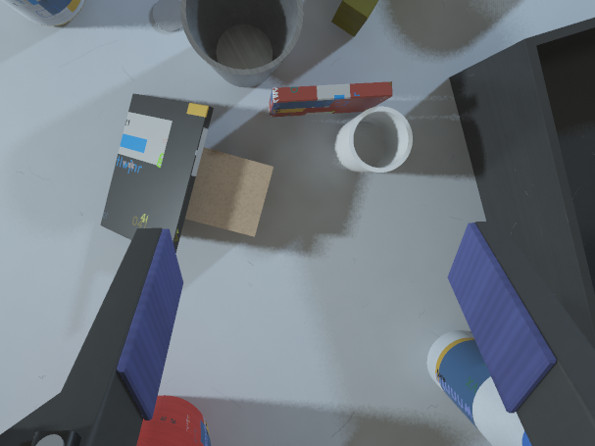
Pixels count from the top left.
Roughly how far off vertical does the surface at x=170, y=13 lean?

about 90 deg

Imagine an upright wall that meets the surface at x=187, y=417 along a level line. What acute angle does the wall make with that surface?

about 9 deg

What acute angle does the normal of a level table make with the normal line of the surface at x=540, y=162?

about 90 deg

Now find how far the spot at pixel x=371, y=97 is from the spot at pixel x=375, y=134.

about 2.2 inches

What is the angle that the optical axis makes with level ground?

about 81 deg

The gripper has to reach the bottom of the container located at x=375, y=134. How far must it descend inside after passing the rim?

about 1.6 inches

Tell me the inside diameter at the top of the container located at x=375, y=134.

about 1.5 inches

